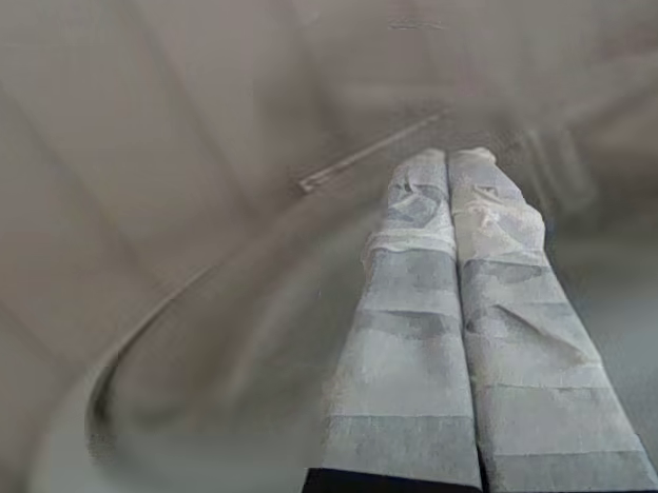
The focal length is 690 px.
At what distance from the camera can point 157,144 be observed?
0.39 metres

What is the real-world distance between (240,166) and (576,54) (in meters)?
0.25

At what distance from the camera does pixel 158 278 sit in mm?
440

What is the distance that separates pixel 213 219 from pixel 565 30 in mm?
270

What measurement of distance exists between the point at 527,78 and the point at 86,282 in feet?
1.04

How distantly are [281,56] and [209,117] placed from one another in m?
0.05

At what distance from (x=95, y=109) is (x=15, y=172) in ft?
0.17

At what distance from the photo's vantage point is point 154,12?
34.1cm

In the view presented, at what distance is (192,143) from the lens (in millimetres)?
393

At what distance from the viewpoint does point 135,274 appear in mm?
429

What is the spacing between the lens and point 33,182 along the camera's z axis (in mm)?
366

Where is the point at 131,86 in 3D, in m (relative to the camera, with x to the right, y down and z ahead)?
(-0.101, -0.083, 0.359)

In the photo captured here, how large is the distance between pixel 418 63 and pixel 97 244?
0.723ft

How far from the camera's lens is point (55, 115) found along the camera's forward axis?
351 millimetres

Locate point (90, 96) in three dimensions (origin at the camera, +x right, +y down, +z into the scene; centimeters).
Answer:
(-11.9, -7.6, 35.3)

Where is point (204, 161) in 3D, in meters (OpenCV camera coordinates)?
(-0.071, -0.050, 0.404)

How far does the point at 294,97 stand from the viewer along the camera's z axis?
1.320ft

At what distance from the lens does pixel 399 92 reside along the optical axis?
1.416 ft

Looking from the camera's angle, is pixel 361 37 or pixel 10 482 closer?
pixel 361 37
